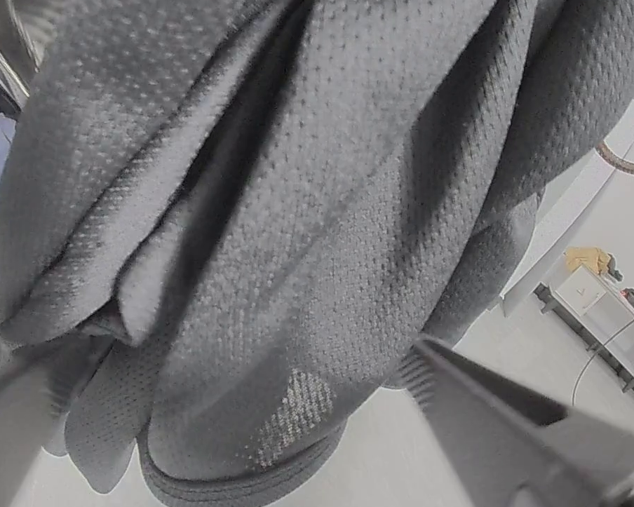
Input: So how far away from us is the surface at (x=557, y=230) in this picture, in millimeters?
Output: That's 1577 millimeters.
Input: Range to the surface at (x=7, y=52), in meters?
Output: 0.302 meters or so.
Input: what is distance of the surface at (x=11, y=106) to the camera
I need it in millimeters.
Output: Roughly 367 millimeters from the viewpoint.
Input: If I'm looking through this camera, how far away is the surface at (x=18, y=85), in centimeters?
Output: It's roughly 35.1 centimeters from the lens.
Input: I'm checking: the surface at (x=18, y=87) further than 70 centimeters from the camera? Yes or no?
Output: no
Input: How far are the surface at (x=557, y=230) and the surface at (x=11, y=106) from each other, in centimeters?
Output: Somewhere around 195.3 centimeters.
